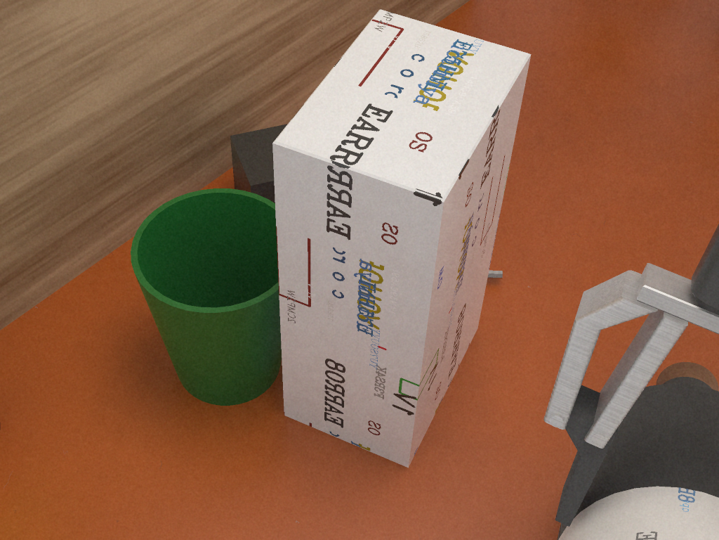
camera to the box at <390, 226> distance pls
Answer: 375mm
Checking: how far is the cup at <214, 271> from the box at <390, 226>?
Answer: 167mm
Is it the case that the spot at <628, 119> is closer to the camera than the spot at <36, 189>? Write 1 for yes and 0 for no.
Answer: 0
